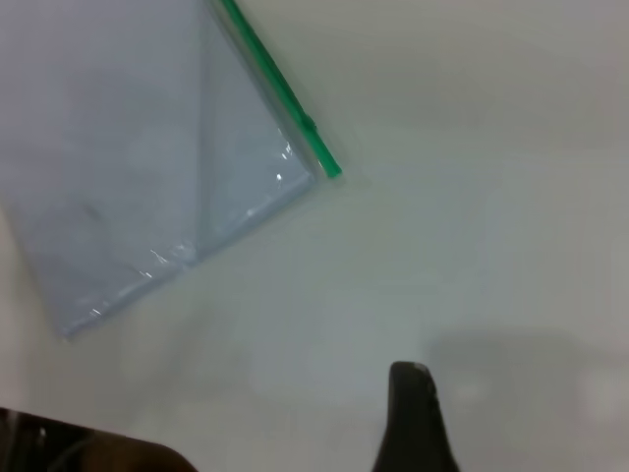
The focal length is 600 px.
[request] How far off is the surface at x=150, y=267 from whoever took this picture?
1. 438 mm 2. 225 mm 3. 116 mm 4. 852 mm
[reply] 1
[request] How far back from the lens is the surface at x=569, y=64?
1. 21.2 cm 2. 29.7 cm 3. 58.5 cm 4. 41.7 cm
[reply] 4
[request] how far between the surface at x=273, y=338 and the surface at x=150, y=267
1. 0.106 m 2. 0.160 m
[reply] 1
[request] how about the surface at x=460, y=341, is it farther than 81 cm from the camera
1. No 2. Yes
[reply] 1
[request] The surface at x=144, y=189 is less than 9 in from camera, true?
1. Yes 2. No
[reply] 2
